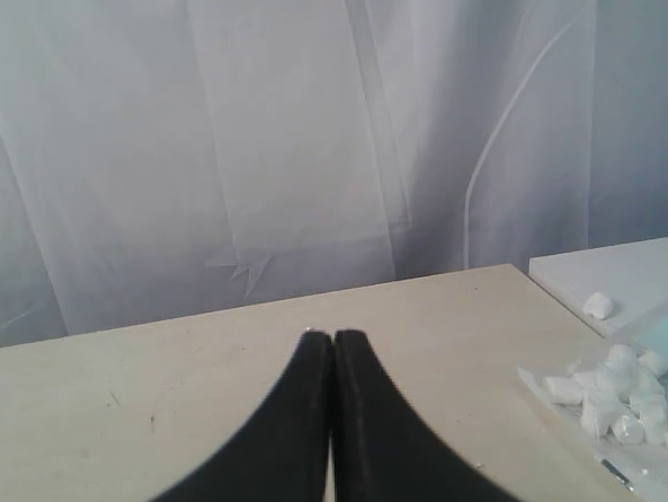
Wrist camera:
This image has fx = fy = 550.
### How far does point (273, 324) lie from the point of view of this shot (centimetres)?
65.0 cm

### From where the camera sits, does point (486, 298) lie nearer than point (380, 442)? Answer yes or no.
no

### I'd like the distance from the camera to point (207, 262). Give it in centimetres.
79.3 cm

